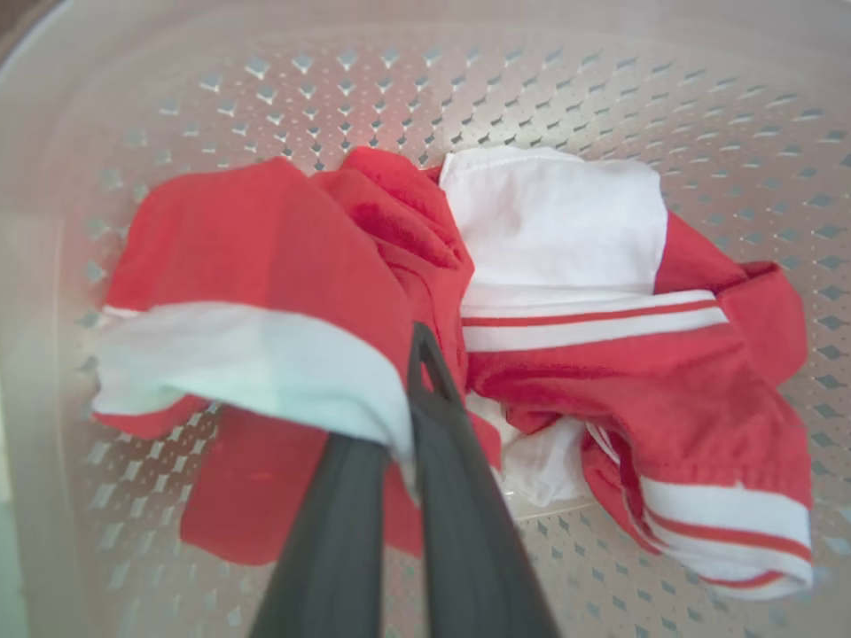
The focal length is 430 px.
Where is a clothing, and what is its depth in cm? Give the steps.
Pixel: (636, 335)
Endpoints: (445, 164), (810, 498)
Size in the image = √((810 − 445)² + (498 − 164)²) = 495 px
Actual size ≈ 16.9 cm
Distance from the camera = focal length × actual size / size in the image = 430 × 16.9 / 495 = 14.7 cm
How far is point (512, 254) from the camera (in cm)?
17.5
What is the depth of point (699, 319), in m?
0.149
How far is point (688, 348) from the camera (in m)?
0.143
